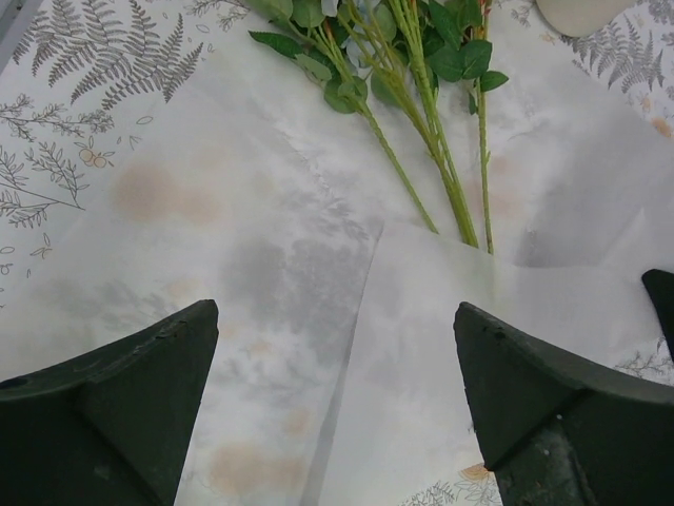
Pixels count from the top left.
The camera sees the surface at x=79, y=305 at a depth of 29.0 cm.
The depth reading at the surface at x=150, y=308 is 30.3 cm.
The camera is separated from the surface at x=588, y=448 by 6.9 cm.
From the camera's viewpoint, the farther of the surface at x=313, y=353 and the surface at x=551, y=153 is the surface at x=551, y=153.
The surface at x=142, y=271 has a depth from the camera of 30.4 cm.
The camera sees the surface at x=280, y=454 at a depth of 32.2 cm.
